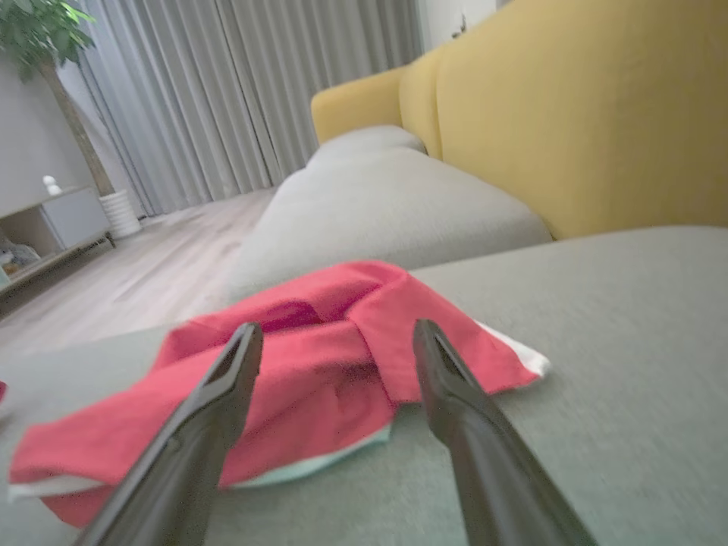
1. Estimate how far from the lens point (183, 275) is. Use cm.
Somewhere near 177cm.
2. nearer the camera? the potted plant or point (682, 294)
Point (682, 294), by the look of it.
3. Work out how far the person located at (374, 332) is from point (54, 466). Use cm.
The camera can't see the person from here.
